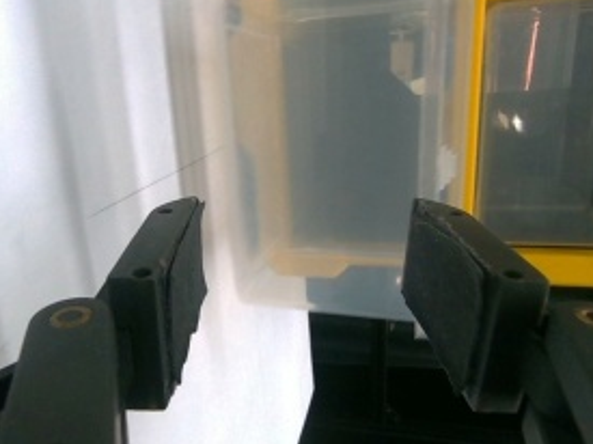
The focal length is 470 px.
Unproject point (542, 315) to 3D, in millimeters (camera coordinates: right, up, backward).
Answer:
(38, -15, -76)

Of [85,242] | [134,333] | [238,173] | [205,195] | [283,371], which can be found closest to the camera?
[134,333]

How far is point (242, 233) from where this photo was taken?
0.26m

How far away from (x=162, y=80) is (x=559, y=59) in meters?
0.18

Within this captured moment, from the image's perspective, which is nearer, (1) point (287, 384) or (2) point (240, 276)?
(2) point (240, 276)

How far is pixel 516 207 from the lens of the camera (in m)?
0.24

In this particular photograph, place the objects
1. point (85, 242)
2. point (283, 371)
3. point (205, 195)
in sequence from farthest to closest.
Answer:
point (283, 371)
point (205, 195)
point (85, 242)

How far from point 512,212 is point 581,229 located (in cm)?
3.3

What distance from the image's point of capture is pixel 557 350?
68mm

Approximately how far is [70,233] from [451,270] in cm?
9.7

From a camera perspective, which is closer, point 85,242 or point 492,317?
point 492,317

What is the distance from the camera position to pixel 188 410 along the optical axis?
0.653ft

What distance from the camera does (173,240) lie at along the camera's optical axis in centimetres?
8.4

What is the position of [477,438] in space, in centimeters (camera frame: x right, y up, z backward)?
(44.9, -54.1, -119.2)

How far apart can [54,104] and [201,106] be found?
9.5 centimetres

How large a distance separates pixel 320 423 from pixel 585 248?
44.13 inches

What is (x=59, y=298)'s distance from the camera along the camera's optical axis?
12.0 centimetres

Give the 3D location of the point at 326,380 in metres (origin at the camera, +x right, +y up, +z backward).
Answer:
(0.079, -0.431, -1.280)

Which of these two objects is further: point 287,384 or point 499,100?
point 287,384

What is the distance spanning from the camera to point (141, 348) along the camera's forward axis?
0.07 m

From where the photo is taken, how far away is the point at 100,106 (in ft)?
0.45

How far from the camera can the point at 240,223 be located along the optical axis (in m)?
0.25
